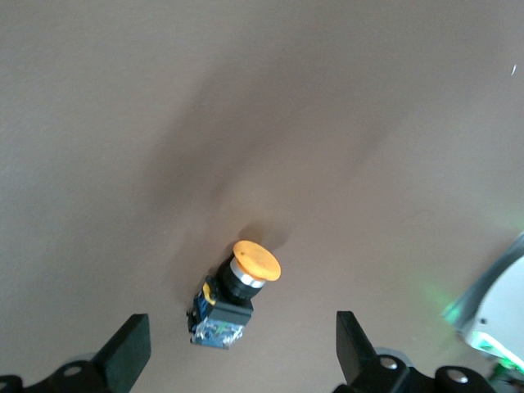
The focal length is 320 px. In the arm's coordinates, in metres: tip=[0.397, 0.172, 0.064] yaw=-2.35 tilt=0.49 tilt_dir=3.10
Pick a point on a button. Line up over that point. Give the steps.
Button: at (237, 291)
Going straight down, the gripper lands at: (214, 245)
Offset right in the picture ≈ 0.008 m
Offset up in the picture ≈ -0.023 m
Picture right, in the arm's axes = (cos(yaw), sin(yaw)) = (cos(-2.35), sin(-2.35)) = (-0.703, -0.711)
Picture up, in the arm's axes = (-sin(yaw), cos(yaw)) = (0.711, -0.703)
Move = offset right × picture right + offset up × picture up = 0.008 × (-0.703, -0.711) + (-0.023) × (0.711, -0.703) = (-0.022, 0.010) m
Goal = tip + move = (0.397, 0.172) + (-0.022, 0.010) = (0.375, 0.182) m
Distance to move = √((-0.022)² + 0.010²) = 0.024 m
Lined up to begin with (within 0.02 m)? 0.024 ≥ 0.02, so no
